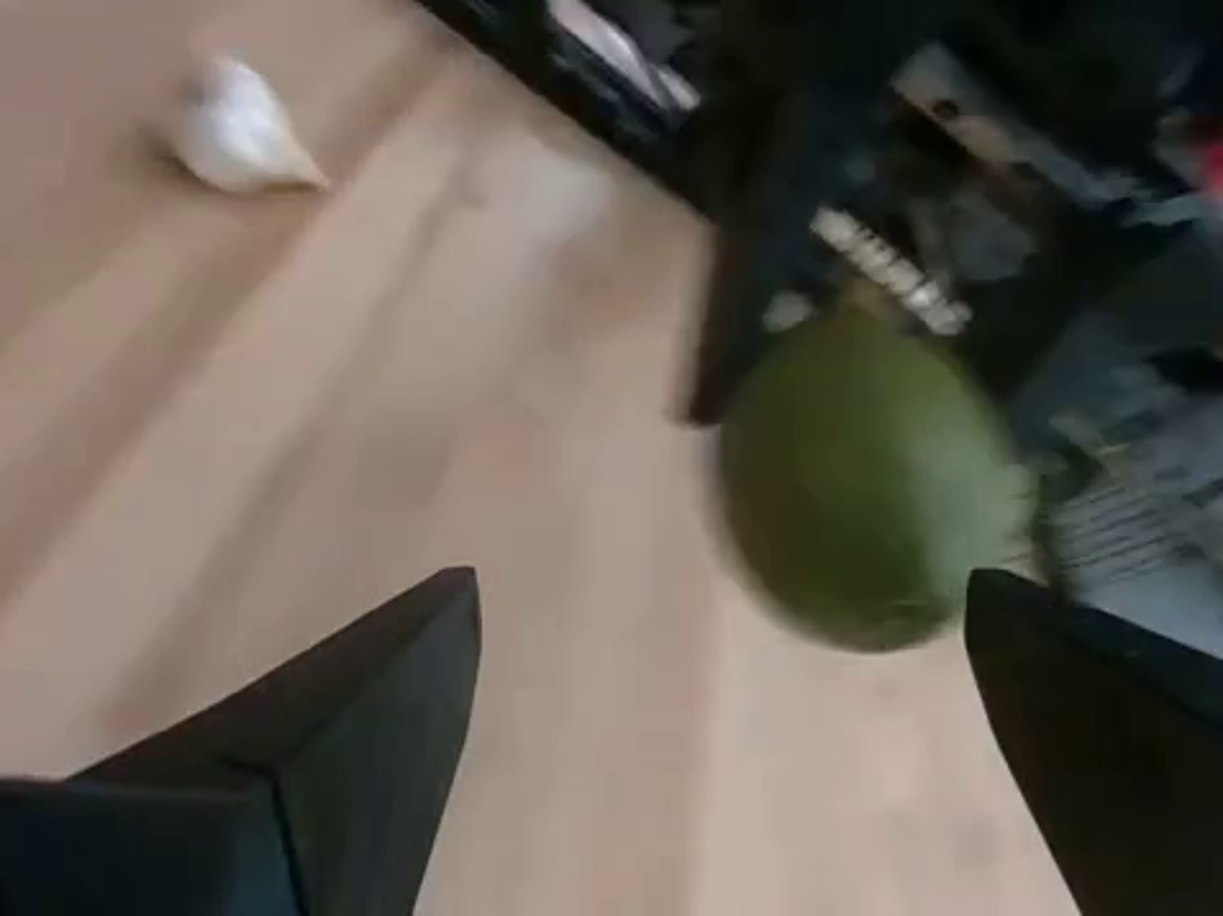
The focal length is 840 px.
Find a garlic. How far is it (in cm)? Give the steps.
Position in the image: (237, 147)
Endpoints: (190, 171), (286, 113)
Apparent size = √((286 − 190)² + (171 − 113)²) = 112 px
Real size ≈ 4.4 cm
Depth = focal length × real size ÷ apparent size = 840 × 4.4 ÷ 112 = 33.0 cm
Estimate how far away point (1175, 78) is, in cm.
15.2
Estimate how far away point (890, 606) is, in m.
0.122
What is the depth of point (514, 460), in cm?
36.2
